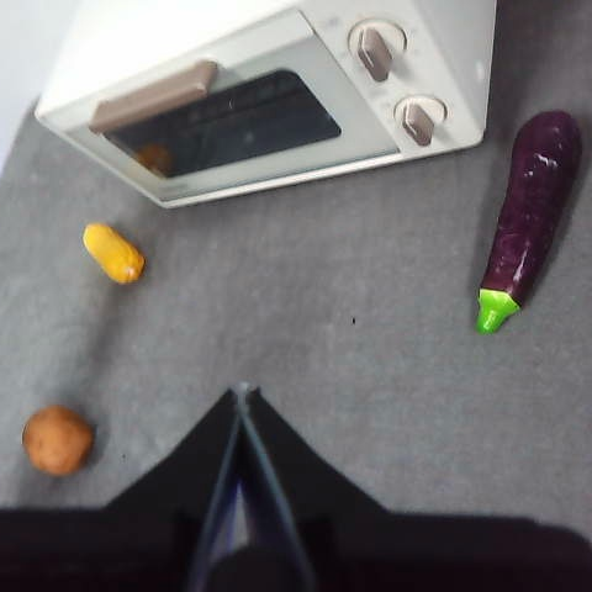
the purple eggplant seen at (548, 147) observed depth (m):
0.384
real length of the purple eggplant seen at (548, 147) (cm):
14.9
